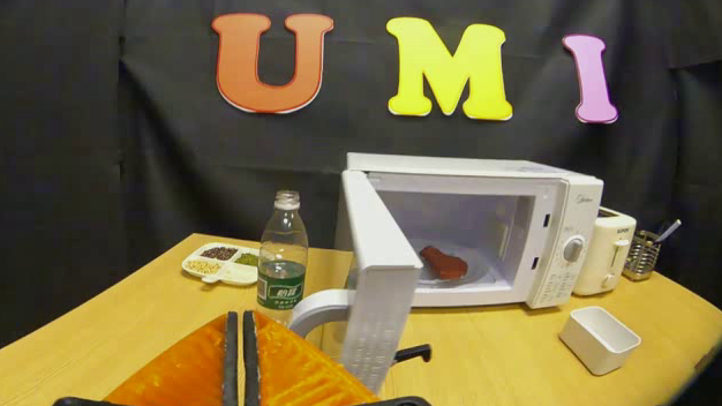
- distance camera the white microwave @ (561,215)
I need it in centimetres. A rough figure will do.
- 51 centimetres from the camera.
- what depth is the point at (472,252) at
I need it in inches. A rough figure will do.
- Close to 28 inches.
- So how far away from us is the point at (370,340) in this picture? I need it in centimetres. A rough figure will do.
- The depth is 18 centimetres.
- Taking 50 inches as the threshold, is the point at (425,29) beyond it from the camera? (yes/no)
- no
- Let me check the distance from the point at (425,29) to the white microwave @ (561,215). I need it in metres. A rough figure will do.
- Around 0.68 metres, point to point.
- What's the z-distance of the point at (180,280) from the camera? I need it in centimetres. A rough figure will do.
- About 55 centimetres.
